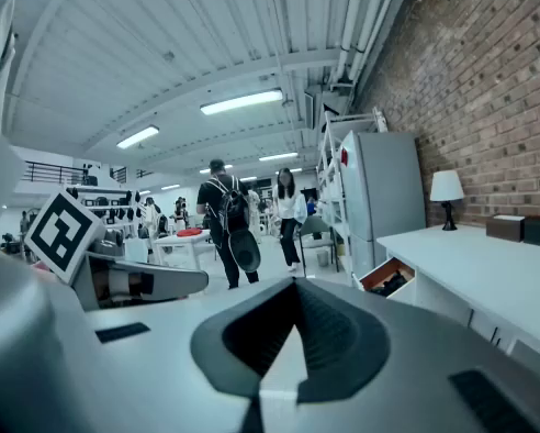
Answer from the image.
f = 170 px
Distance of point [256, 42] from the lens, in meters? Reply in plain English. -> The distance from the camera to point [256, 42] is 1.36 m.
From where the camera stands, is point [191, 236] or point [382, 146] closer? Reply in plain English. -> Of point [191, 236] and point [382, 146], the lower depth value goes to point [382, 146].
Identify whichever of point [382, 169] and point [363, 268] lies farther from the camera. Reply in plain English. -> Ranking point [382, 169] and point [363, 268] by depth, the farther comes out as point [363, 268].
Point [243, 85] is how far from the camera, in meters? Reply in plain English. -> The depth of point [243, 85] is 2.09 m.
In this picture, how far from the camera is point [359, 51], in meters? Reply in plain English. -> The image puts point [359, 51] at a depth of 1.04 m.
